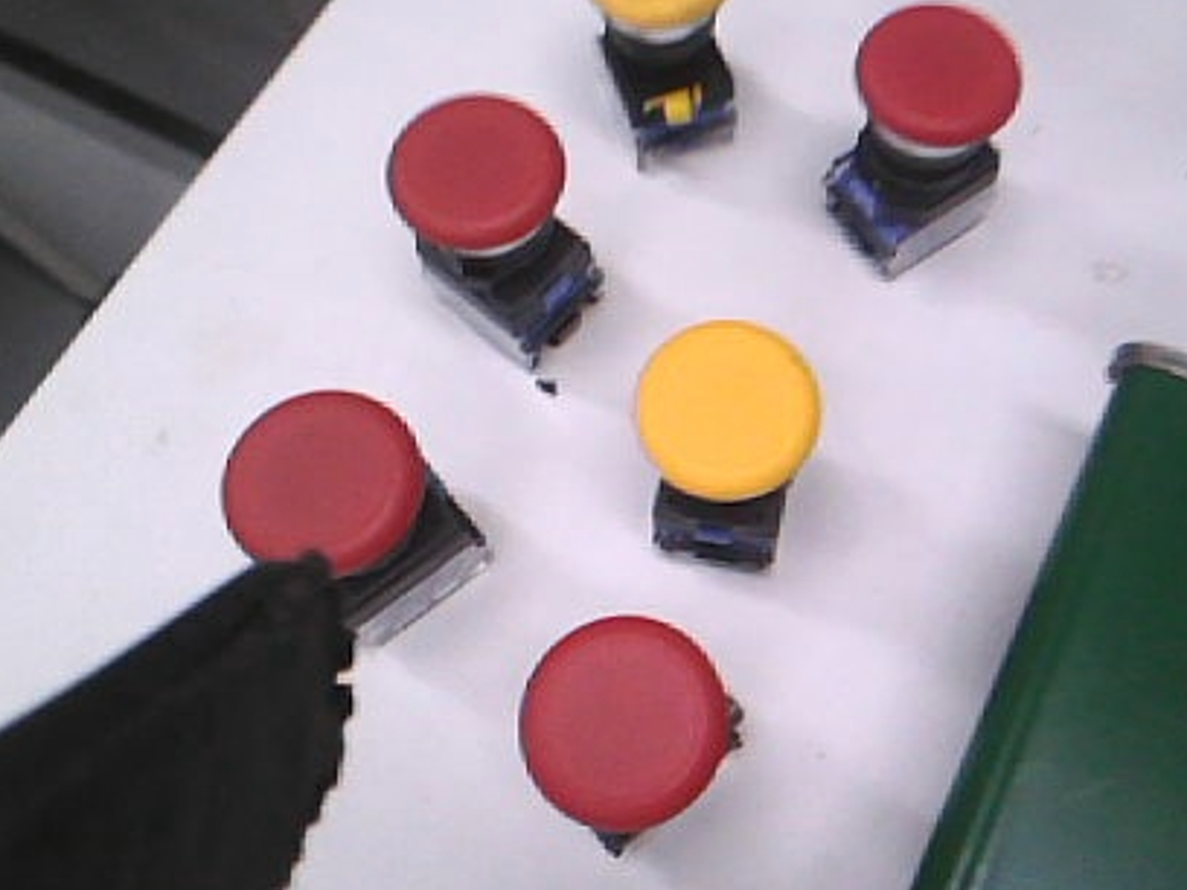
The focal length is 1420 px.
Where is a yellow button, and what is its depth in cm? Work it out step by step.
Position in the image: (725, 391)
Edges: (638, 411), (818, 411)
Apparent size = 818 - 638 = 180 px
Physical size ~ 3.6 cm
Distance = focal length * physical size / apparent size = 1420 * 3.6 / 180 = 28.4 cm
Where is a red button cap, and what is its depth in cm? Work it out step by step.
Position in the image: (626, 731)
Edges: (549, 799), (699, 648)
Apparent size = sqrt((699 - 549)**2 + (799 - 648)**2) = 213 px
Physical size ~ 3.7 cm
Distance = focal length * physical size / apparent size = 1420 * 3.7 / 213 = 24.7 cm
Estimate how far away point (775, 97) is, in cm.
40.2
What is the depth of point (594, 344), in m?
0.37
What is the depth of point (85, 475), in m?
0.35
